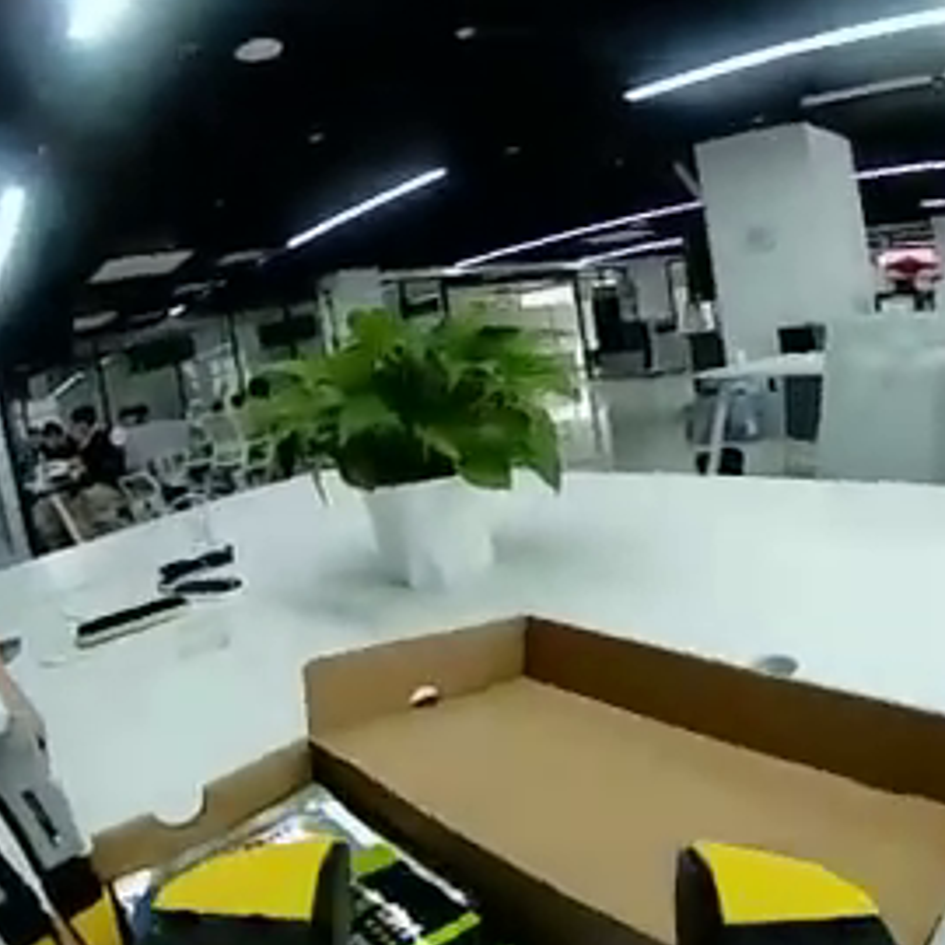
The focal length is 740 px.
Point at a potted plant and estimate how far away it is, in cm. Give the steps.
Pixel: (425, 418)
Opposite edges: (360, 489), (523, 335)
Size in pixels = √((523 - 360)² + (489 - 335)²) = 224 px
Physical size ≈ 25.4 cm
Depth = focal length · physical size / size in pixels = 740 · 25.4 / 224 = 83.9 cm
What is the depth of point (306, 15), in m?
2.510
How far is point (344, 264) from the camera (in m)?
5.131
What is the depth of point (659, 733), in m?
0.362
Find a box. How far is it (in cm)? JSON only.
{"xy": [544, 761], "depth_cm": 33.3}
